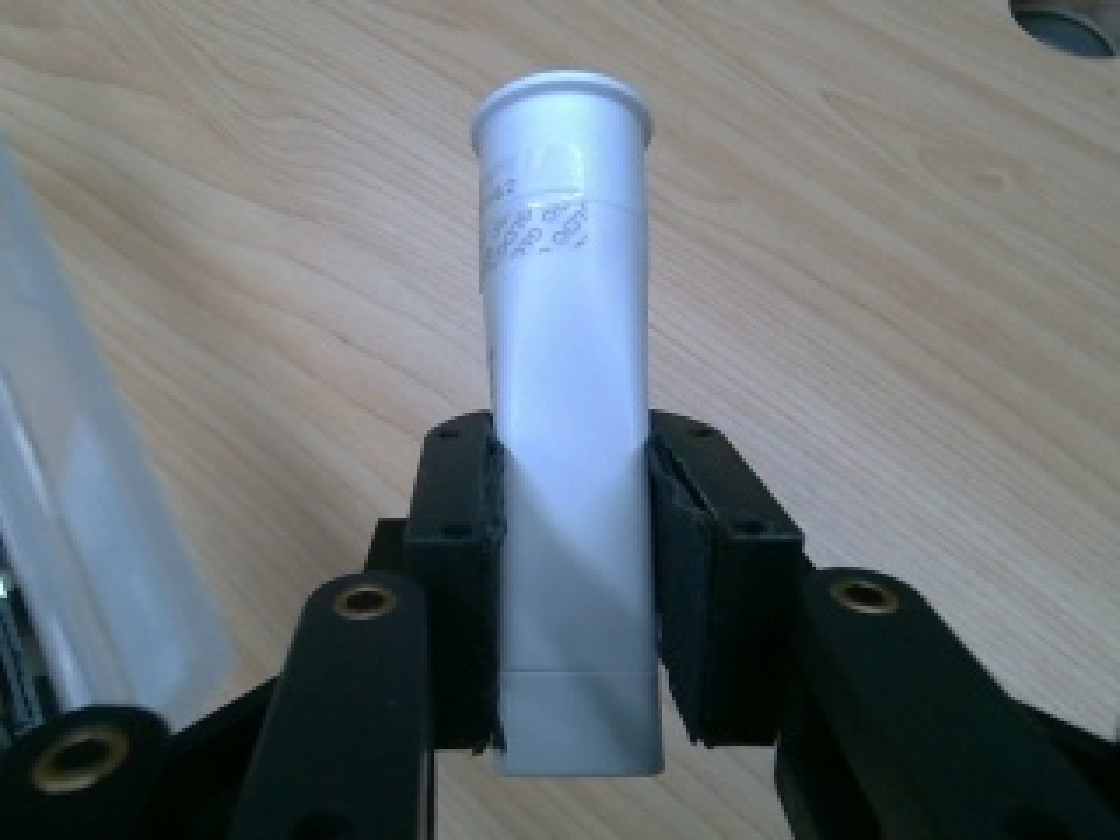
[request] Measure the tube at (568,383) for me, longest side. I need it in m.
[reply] ~0.091 m
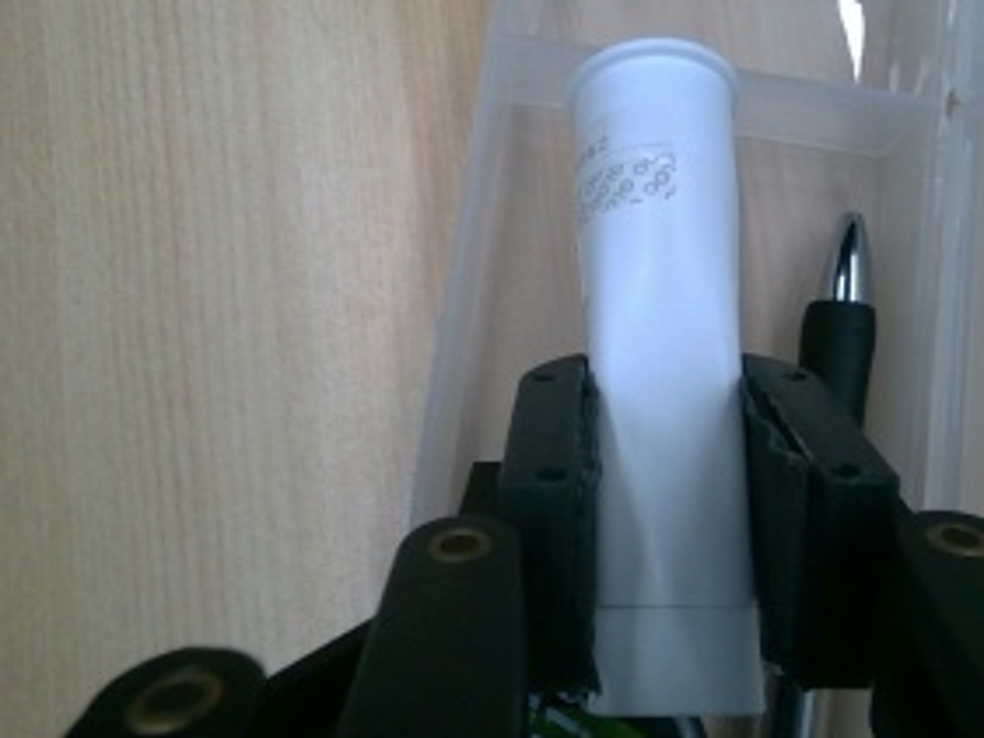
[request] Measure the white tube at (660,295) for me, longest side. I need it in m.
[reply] ~0.085 m
